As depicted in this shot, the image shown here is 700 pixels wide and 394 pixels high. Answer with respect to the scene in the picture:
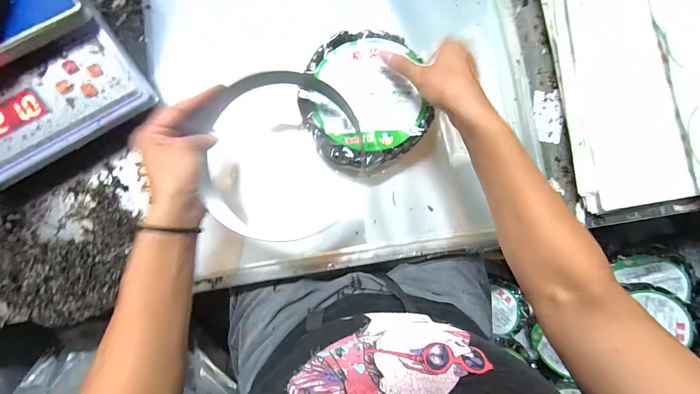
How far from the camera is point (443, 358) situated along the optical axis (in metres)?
0.25

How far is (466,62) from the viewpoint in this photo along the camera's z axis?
1.123ft

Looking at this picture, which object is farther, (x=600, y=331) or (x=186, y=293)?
(x=186, y=293)

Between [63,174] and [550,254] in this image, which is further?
[63,174]

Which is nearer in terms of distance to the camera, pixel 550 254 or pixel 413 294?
pixel 550 254

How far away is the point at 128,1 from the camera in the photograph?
45.1 centimetres

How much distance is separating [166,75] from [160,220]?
26.3 centimetres

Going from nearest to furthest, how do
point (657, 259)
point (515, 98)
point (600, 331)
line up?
point (600, 331), point (515, 98), point (657, 259)

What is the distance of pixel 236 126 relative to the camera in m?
0.45

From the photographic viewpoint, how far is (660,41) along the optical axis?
0.52 m

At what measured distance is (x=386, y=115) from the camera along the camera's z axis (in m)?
0.40

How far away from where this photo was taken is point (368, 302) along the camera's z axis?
1.356ft

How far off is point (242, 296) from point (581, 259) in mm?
431

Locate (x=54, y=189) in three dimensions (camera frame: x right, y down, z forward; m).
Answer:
(-0.402, -0.010, 0.423)

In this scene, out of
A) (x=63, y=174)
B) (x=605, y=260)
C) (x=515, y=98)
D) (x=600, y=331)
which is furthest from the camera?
(x=515, y=98)

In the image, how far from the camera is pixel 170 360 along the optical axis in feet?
0.98

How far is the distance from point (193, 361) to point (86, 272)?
0.55m

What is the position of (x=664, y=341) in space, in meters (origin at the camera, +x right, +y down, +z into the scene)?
(0.223, 0.103, 0.220)

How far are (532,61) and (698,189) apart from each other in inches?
12.72

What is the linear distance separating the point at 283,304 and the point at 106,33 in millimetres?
413

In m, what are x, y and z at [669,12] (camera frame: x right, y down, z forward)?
(0.518, -0.299, 0.504)

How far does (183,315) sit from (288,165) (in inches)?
10.32

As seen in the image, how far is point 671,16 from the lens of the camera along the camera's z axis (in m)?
0.50
